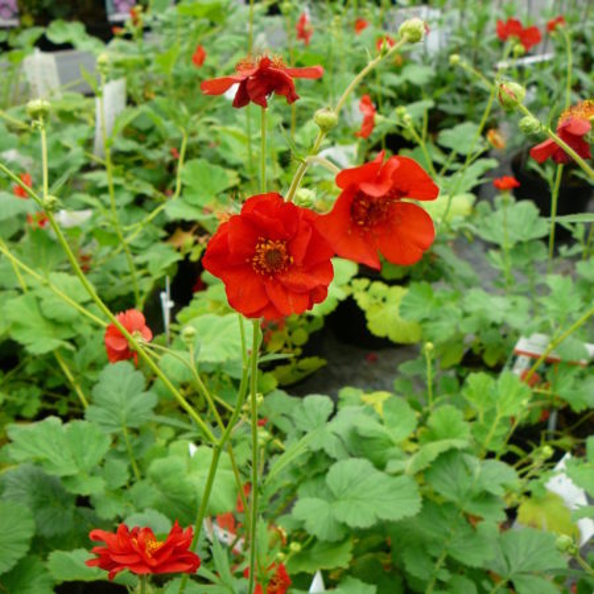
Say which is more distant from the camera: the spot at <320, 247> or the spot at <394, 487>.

the spot at <394, 487>

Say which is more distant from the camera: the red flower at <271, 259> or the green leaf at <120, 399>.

the green leaf

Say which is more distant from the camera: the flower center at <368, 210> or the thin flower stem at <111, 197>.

the thin flower stem

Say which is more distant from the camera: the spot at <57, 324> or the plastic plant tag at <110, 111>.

the plastic plant tag at <110, 111>

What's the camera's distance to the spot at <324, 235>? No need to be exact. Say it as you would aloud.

thirty-eight centimetres

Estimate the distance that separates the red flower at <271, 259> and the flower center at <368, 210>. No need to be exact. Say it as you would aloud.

four centimetres

